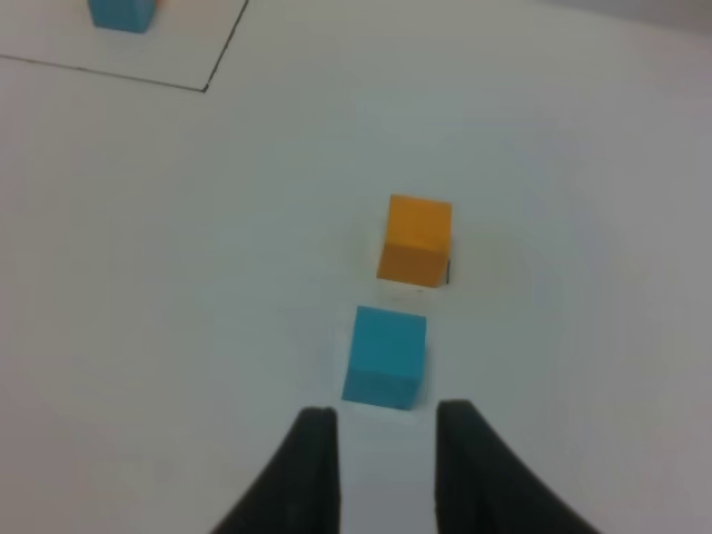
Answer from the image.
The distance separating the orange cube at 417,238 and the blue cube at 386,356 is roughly 8.4 centimetres.
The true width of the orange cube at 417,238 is 4.0 centimetres.
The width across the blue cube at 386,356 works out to 4.1 centimetres.
